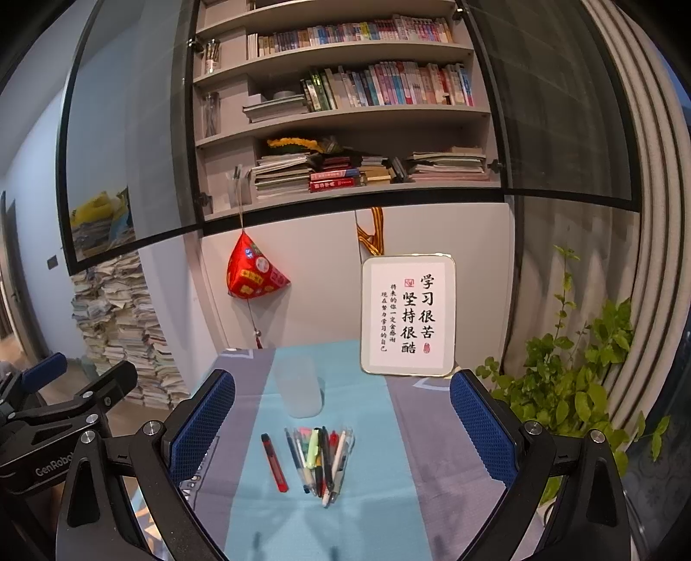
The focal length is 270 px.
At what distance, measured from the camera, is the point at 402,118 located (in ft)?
2.501

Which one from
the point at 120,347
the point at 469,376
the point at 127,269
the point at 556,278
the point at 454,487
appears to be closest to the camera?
the point at 469,376

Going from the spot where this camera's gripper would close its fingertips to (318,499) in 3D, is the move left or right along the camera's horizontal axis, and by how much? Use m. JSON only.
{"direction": "left", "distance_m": 0.035}

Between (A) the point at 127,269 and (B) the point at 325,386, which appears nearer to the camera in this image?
(B) the point at 325,386

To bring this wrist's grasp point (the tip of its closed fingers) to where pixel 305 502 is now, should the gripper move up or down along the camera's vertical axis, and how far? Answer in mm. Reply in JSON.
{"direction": "down", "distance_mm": 240}

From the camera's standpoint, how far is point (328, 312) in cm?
86.6

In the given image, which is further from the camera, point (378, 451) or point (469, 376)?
point (378, 451)

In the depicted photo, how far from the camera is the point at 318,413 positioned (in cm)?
44.0

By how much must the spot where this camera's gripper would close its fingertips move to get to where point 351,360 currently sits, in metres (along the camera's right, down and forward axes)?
(0.017, 0.111, 0.458)

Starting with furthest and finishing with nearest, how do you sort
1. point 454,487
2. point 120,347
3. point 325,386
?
1. point 120,347
2. point 325,386
3. point 454,487

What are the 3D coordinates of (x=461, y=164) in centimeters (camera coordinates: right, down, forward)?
(41.7, -46.3, 79.7)

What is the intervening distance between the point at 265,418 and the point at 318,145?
0.817 metres

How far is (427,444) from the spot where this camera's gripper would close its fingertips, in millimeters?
313

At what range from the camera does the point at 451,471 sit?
286 millimetres

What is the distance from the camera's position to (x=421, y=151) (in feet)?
2.980

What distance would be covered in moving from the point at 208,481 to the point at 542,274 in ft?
3.460

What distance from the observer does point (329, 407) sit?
0.453 meters

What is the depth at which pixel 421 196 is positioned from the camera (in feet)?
2.462

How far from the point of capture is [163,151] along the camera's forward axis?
0.605 m

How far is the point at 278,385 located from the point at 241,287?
0.355 m

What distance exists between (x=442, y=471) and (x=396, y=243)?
63.6cm

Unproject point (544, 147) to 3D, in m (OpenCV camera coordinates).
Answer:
(0.601, -0.438, 0.531)

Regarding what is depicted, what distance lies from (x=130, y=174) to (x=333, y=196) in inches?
28.55

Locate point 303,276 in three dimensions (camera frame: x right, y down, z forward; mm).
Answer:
(-124, -56, 822)

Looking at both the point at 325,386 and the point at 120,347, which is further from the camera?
the point at 120,347

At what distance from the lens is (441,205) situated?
73.9 cm

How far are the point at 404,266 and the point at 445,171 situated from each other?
528 millimetres
